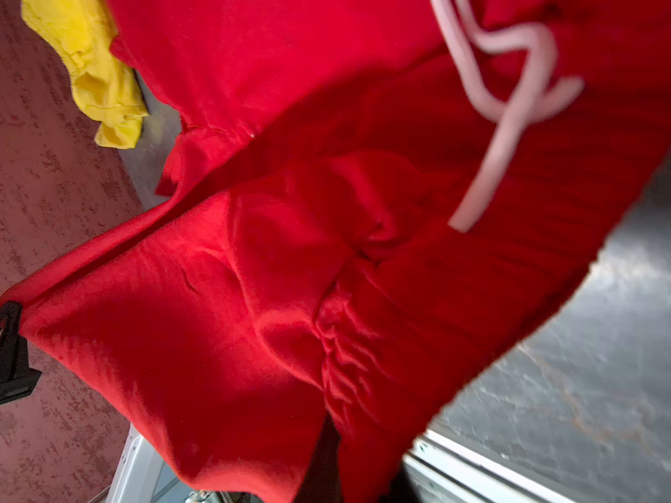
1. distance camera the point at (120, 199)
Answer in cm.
About 70.0 cm from the camera.
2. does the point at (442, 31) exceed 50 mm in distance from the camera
Yep
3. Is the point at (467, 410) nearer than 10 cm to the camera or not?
Nope
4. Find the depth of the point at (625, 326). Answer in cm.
About 11.0 cm.
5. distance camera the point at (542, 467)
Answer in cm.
16.2 cm, roughly.
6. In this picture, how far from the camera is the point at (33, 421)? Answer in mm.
614 mm, roughly.
